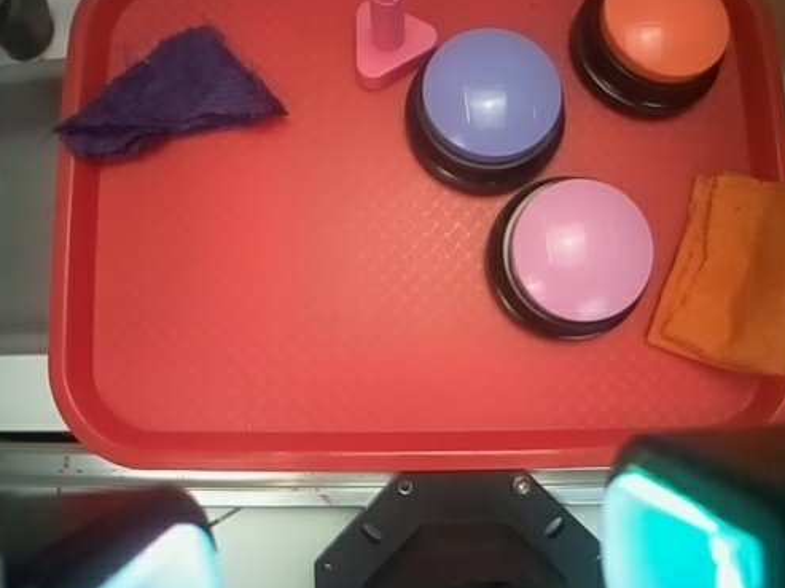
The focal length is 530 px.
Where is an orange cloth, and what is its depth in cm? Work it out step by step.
Position in the image: (750, 271)
Opposite edges: (724, 369), (782, 181)
Size in pixels = sqrt((782 - 724)^2 + (369 - 181)^2) = 197 px
Real size ≈ 10.5 cm
Distance from the camera = focal length * real size / size in pixels = 530 * 10.5 / 197 = 28.2 cm
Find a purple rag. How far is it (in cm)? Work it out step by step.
Position in the image: (166, 91)
Opposite edges: (67, 118), (250, 69)
Size in pixels = sqrt((250 - 67)^2 + (118 - 69)^2) = 189 px
Real size ≈ 10.4 cm
Distance from the camera = focal length * real size / size in pixels = 530 * 10.4 / 189 = 29.2 cm
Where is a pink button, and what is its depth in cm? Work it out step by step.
Position in the image: (578, 252)
Opposite edges: (578, 179), (578, 337)
Size in pixels = 337 - 179 = 158 px
Real size ≈ 7.9 cm
Distance from the camera = focal length * real size / size in pixels = 530 * 7.9 / 158 = 26.5 cm
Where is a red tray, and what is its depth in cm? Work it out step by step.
Position in the image: (285, 354)
Opposite edges: (56, 205), (687, 205)
Size in pixels = 687 - 56 = 631 px
Real size ≈ 34.6 cm
Distance from the camera = focal length * real size / size in pixels = 530 * 34.6 / 631 = 29.1 cm
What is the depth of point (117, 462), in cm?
26.6
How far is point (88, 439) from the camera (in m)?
0.264
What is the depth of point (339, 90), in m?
0.294
